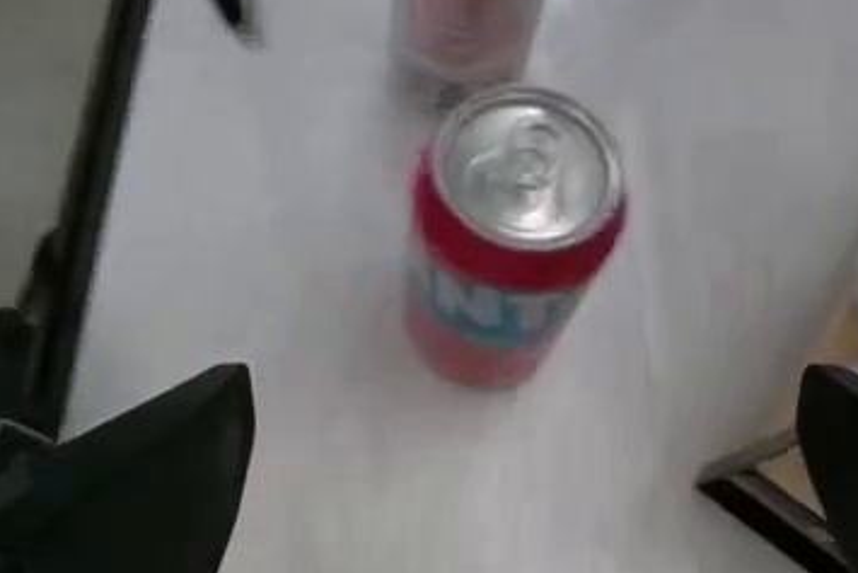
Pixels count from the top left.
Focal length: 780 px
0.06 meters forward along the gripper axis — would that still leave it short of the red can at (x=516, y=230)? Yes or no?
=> Yes
